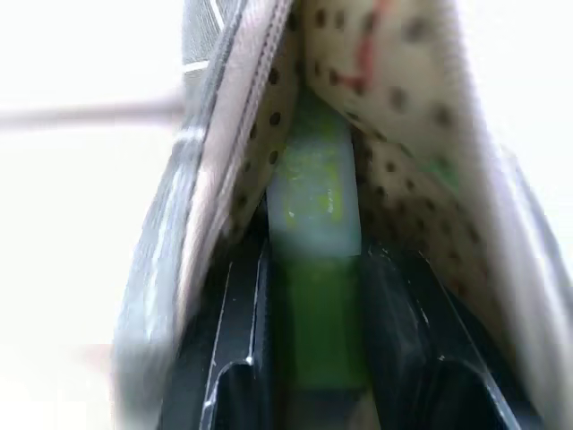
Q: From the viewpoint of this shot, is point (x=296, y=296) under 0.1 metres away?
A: yes
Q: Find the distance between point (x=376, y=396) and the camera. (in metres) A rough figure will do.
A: 0.07
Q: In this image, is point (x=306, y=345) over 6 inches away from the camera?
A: no
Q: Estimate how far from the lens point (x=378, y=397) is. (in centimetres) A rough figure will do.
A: 7
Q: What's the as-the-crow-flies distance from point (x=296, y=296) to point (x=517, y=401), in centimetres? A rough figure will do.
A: 4
